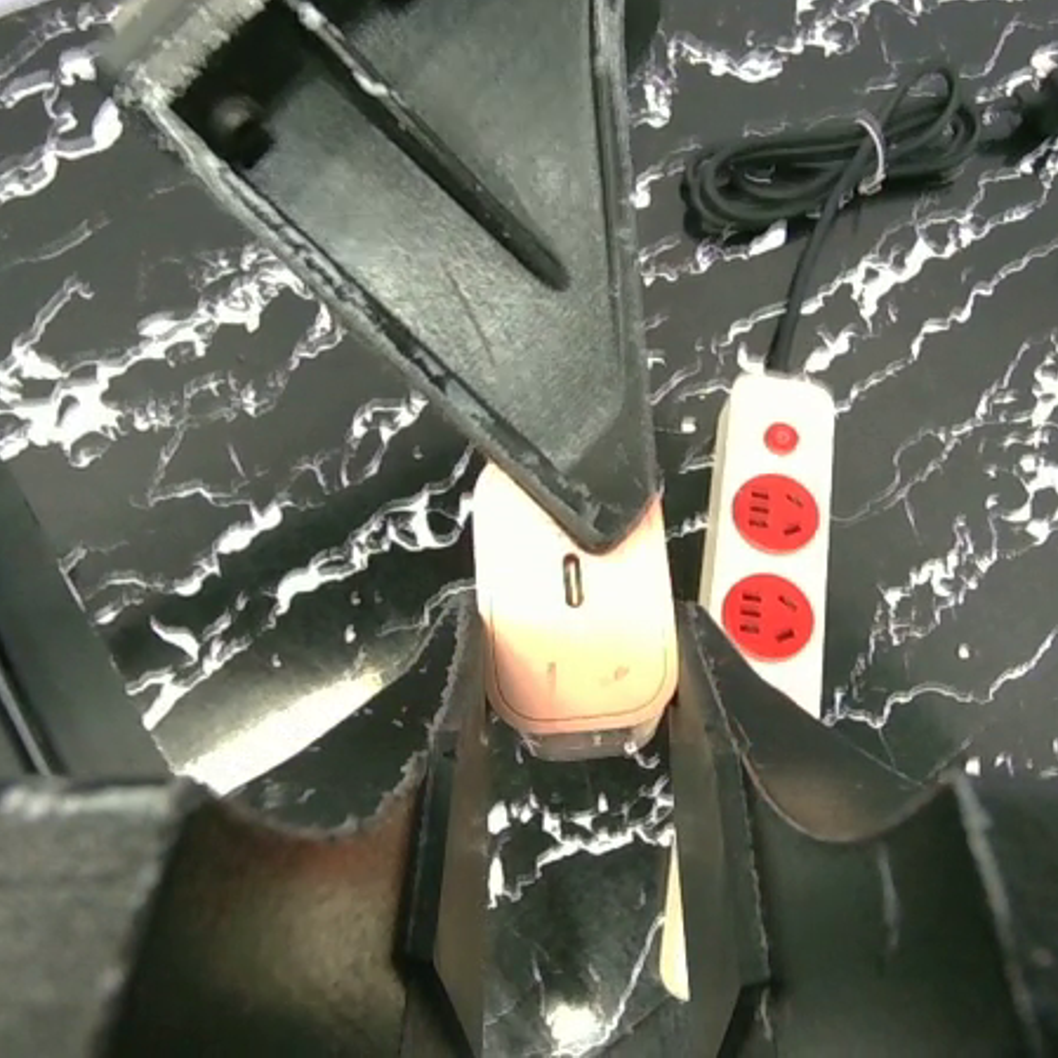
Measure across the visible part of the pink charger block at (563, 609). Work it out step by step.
True size ≈ 2.7 cm
Opposite edges: (480, 614), (673, 603)
Size in pixels = √((673 − 480)² + (614 − 603)²) = 193 px
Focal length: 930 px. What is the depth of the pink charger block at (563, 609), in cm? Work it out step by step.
Depth = focal length × true size / size in pixels = 930 × 2.7 / 193 = 13.0 cm
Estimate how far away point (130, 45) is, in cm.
10.4
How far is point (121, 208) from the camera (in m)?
0.451
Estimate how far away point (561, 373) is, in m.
0.123
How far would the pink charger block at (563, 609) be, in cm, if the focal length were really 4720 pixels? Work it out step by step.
Depth = focal length × true size / size in pixels = 4720 × 2.7 / 193 = 66.0 cm
